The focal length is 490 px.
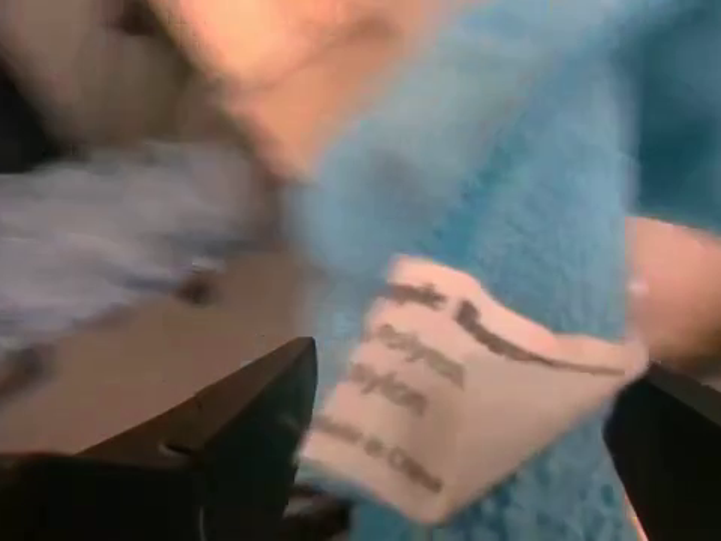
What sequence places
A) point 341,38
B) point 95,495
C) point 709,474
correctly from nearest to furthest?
point 95,495 < point 709,474 < point 341,38

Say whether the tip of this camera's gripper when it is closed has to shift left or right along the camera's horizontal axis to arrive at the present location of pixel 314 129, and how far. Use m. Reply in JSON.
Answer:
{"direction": "left", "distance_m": 0.047}

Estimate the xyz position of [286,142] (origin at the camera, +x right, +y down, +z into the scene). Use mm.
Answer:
(-40, -71, 277)

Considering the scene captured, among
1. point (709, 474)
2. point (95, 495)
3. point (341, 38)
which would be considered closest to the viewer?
point (95, 495)

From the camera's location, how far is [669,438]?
0.241 feet

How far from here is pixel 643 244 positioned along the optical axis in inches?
10.52

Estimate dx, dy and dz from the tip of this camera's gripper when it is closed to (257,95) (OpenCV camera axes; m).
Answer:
(-0.077, -0.114, 0.164)

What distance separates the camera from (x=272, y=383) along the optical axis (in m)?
0.081

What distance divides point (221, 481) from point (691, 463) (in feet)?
0.224

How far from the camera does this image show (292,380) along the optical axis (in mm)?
89

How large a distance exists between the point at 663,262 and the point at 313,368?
25.0cm

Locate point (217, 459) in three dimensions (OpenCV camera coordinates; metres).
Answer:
(-0.018, 0.024, 0.063)

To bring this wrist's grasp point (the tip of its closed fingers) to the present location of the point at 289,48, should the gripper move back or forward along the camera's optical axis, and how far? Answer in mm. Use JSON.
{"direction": "forward", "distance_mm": 154}

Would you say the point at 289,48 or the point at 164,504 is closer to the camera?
the point at 164,504

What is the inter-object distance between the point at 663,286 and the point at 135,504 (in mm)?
302

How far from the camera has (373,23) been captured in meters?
0.251

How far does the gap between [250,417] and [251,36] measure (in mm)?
241

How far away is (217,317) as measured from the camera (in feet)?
3.525

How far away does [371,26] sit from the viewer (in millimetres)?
252

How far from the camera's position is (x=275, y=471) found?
83 millimetres

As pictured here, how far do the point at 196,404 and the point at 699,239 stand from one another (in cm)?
29.2

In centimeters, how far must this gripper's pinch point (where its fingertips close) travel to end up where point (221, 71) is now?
22.7

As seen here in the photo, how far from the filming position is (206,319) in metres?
1.078

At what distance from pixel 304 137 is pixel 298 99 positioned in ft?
0.065

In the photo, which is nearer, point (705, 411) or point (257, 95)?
point (705, 411)

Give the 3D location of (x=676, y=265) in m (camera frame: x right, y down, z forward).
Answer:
(0.186, -0.003, 0.267)

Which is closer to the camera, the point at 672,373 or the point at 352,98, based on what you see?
the point at 672,373
